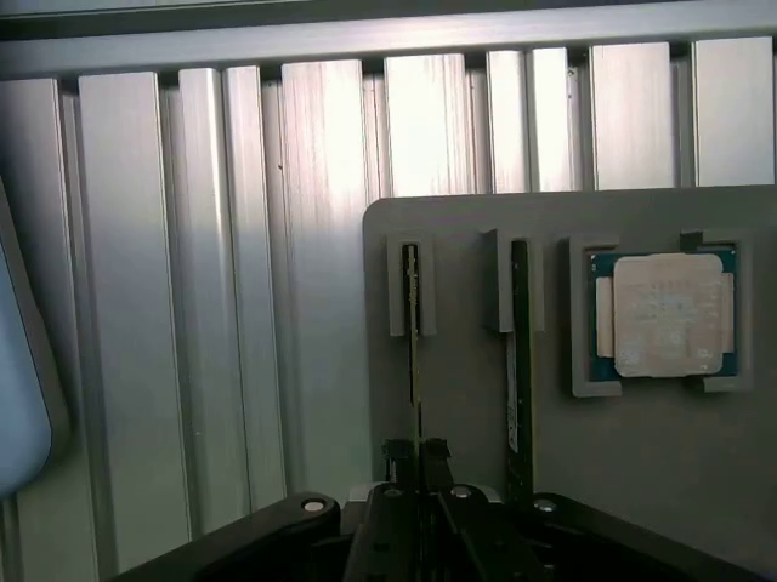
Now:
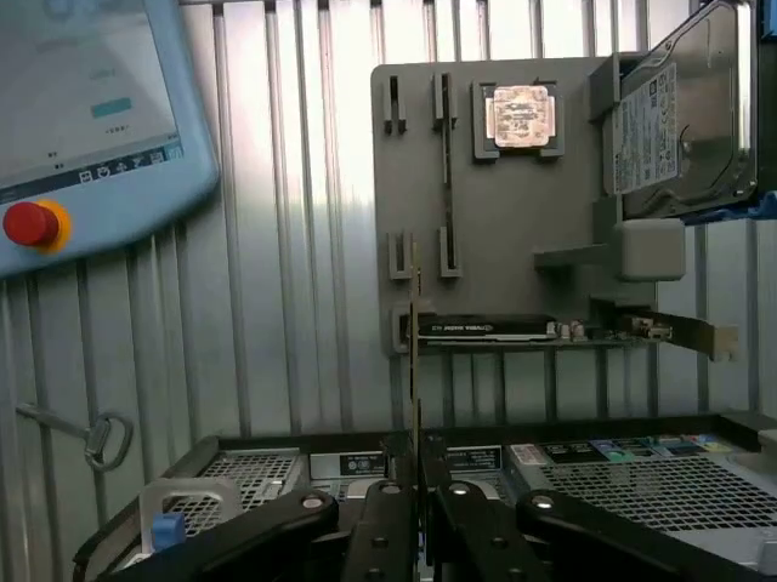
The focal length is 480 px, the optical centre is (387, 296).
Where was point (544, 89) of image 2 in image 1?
[715, 259]
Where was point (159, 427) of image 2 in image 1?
out of view
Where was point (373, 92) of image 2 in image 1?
[367, 255]
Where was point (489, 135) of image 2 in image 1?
[602, 351]
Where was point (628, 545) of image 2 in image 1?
on the gripper
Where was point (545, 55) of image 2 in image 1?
[701, 176]
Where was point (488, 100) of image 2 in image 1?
[601, 281]
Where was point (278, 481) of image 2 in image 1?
out of view
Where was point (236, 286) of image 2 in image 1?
out of view
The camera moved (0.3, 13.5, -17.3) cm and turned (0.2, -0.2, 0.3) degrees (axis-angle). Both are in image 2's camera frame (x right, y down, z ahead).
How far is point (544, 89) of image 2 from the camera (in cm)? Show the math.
Same point in image 1: (715, 259)
Lens distortion: small
With the camera's turn undone = (715, 259) rotated by (-0.2, 0.2, -0.3) degrees = (717, 259)
Disparity in x = 717 - 544 = 173 px
Pixels from centre = 717 - 387 = 330 px
Depth = (focal length * move right - pixels from centre * move ahead) / disparity = (480 * 0.3 - 330 * (-17.3)) / 173 = (144 - (-5709)) / 173 = 5853 / 173 = 33.8 cm
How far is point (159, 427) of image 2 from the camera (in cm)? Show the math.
Same point in image 1: out of view, so can't triangulate
Depth ≈ 36.8 cm
